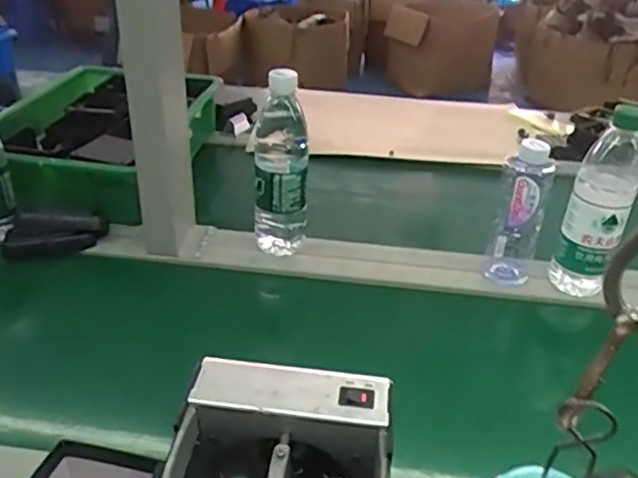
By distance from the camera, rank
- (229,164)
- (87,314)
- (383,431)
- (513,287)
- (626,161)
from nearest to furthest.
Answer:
(383,431), (626,161), (513,287), (87,314), (229,164)

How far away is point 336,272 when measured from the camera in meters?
0.77

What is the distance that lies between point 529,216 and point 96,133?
0.60 meters

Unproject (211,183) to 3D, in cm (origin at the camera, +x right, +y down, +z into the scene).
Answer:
(-20.9, -10.8, 118.3)

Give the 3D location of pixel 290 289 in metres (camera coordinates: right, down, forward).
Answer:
(-0.037, 0.067, 0.807)

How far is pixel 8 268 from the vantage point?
789 millimetres

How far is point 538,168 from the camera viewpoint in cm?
67.6

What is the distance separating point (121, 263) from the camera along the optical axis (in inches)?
31.57

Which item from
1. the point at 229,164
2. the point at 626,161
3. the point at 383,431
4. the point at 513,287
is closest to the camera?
the point at 383,431

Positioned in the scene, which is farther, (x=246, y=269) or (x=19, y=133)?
(x=19, y=133)

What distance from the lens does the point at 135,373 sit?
968mm

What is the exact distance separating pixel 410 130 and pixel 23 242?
2.971 feet

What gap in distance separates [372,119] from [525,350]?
2.338 ft

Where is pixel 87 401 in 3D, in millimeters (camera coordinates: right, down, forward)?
(-385, 269, 1009)

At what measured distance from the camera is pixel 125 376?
975 mm

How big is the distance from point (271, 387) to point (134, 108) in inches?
15.82

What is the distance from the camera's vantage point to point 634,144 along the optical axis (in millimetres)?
643

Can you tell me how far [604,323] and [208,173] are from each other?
29.19 inches

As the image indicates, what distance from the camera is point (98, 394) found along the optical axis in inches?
39.46

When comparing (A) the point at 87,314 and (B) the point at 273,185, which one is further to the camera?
(A) the point at 87,314

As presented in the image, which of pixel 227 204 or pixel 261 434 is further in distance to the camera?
pixel 227 204

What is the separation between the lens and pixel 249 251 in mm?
781

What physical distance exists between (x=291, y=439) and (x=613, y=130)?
1.641ft
